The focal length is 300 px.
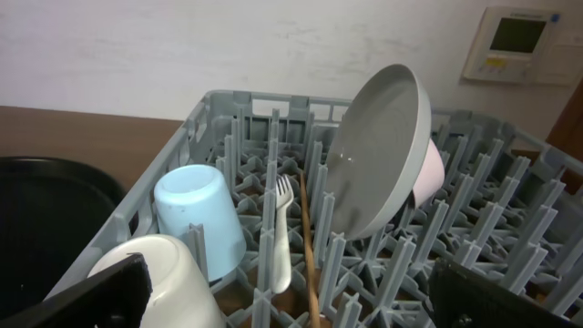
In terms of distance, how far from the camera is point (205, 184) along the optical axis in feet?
0.780

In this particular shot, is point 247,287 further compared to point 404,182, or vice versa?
point 247,287

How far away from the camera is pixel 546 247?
352mm

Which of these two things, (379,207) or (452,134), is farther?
(452,134)

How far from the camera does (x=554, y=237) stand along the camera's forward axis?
1.201 ft

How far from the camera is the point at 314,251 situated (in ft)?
0.979

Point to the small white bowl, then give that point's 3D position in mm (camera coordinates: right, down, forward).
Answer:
(429,173), at (157, 12, 330)

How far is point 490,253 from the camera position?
336mm

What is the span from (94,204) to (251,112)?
26.4cm

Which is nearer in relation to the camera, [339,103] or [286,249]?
[286,249]

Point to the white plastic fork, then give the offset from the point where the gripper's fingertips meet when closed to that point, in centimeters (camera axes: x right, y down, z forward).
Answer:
(282, 237), offset (-0.6, 4.3, 21.4)

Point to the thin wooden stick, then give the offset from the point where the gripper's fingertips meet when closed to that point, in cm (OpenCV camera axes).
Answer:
(305,228), offset (1.9, 4.0, 24.3)

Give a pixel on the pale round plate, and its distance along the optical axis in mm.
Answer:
[378,164], 309 mm

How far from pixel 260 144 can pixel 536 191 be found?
0.424 metres

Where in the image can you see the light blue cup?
(196, 214)

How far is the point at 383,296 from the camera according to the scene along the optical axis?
251 millimetres

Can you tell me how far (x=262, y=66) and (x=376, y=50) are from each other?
0.218 meters

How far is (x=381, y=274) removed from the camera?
295 mm

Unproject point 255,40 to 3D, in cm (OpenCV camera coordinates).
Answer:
(-6.2, -22.7, 54.7)

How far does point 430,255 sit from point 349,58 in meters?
0.384

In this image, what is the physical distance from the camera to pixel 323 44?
550 mm

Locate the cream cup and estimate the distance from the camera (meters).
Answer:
(173, 273), 0.161 meters

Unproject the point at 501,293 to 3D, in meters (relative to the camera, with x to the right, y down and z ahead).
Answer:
(0.050, 0.030, 0.068)
